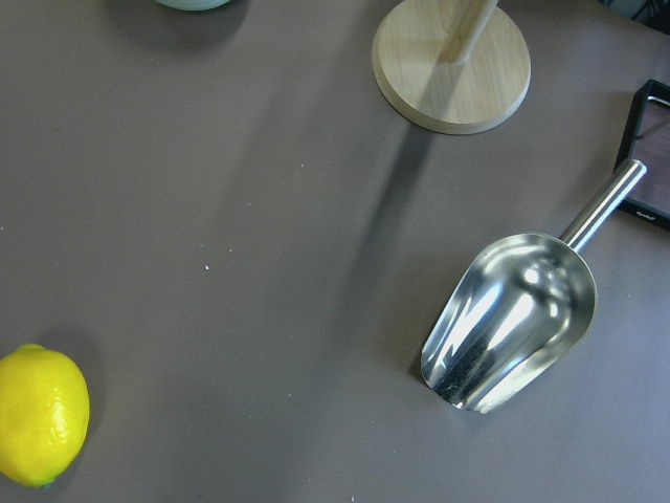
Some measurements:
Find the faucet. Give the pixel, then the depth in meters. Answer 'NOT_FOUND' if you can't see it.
NOT_FOUND

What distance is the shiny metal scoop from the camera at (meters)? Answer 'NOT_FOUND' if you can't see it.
It's roughly 0.375 m from the lens.

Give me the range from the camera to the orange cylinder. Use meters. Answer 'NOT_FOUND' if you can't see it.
NOT_FOUND

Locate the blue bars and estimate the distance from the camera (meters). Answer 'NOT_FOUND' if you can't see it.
NOT_FOUND

